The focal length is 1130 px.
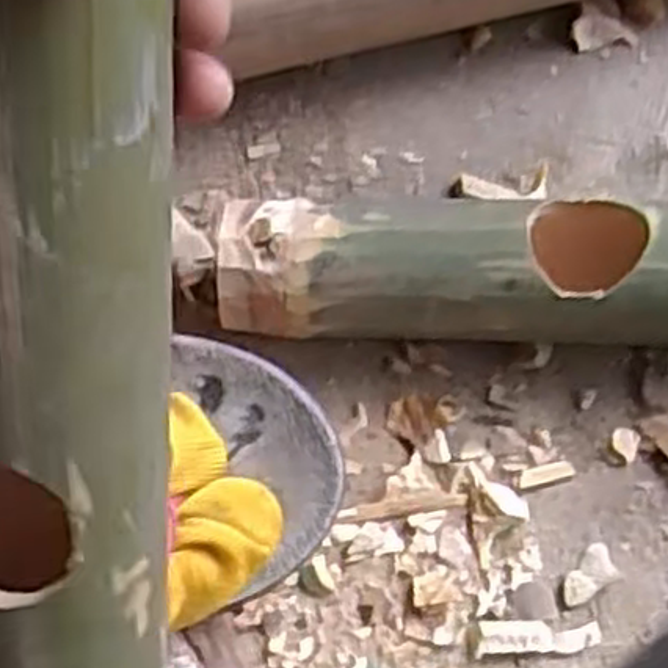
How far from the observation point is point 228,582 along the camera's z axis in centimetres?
34.0

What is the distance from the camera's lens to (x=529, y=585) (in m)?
0.431

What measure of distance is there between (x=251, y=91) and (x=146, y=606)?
287 mm

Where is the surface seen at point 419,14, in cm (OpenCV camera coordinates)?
(3.5, -12.9, 47.1)

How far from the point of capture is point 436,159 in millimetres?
485

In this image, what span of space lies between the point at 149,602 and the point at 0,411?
0.068 metres

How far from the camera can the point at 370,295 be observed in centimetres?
42.6

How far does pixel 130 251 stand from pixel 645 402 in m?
0.284

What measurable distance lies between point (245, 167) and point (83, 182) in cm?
29.4

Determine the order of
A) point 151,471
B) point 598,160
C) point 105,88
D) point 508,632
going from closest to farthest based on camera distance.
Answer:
1. point 105,88
2. point 151,471
3. point 508,632
4. point 598,160

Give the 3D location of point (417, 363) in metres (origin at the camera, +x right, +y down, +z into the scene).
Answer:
(0.035, 0.012, 0.465)

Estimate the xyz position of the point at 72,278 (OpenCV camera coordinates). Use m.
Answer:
(-0.048, -0.010, 0.214)

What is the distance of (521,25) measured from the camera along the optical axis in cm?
49.5

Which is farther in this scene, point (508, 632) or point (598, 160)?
point (598, 160)

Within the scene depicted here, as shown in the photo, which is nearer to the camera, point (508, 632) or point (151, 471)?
point (151, 471)

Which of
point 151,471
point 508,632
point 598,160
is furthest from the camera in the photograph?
point 598,160

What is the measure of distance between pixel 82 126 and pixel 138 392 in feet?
0.199

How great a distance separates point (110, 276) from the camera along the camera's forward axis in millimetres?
220

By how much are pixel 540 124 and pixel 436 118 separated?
1.74 inches

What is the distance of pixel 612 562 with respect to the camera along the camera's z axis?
434 millimetres

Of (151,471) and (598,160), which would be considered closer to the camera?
(151,471)

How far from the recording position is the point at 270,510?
1.130 ft

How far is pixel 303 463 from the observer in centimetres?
35.8
